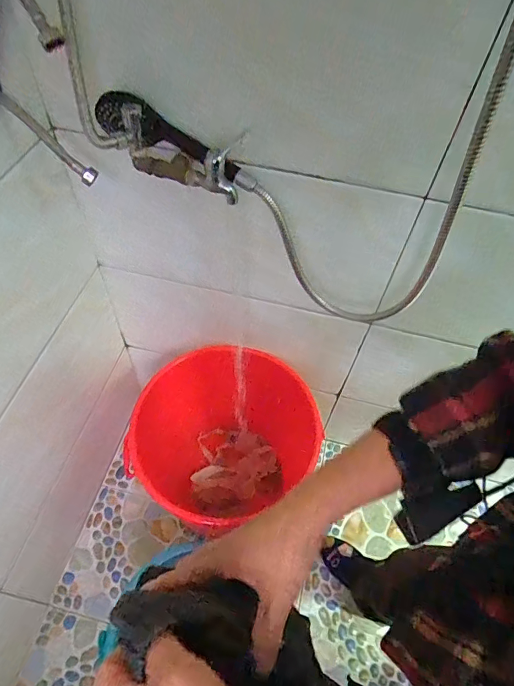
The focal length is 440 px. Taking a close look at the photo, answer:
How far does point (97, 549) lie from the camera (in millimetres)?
1151

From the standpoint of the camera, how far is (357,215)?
703 mm

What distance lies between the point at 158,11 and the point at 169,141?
164mm

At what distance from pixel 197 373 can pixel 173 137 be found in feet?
1.855

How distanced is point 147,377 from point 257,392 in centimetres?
35.5

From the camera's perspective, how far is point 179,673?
0.256m

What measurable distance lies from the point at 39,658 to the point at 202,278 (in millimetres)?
965

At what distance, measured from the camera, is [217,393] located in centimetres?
110.6

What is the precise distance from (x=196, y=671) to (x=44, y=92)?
2.455 ft

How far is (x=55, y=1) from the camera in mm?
508

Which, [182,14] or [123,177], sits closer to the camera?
[182,14]

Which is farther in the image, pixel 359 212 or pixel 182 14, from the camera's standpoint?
pixel 359 212

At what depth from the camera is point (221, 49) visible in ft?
2.057

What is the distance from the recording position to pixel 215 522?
82.0 centimetres

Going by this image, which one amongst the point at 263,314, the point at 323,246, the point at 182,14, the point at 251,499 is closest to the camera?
the point at 182,14

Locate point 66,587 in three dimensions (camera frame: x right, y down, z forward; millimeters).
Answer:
(-480, 616, 1103)

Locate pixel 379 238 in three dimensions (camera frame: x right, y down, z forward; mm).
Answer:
(206, -175, 735)

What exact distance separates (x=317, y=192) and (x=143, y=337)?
64.8cm

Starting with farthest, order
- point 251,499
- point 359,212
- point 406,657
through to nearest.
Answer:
point 251,499 → point 359,212 → point 406,657

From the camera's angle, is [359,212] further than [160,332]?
No

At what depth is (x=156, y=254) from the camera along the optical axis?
89.6 cm

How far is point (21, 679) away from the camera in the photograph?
100.4cm

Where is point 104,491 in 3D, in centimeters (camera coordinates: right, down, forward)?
(-43.3, 42.0, 123.9)
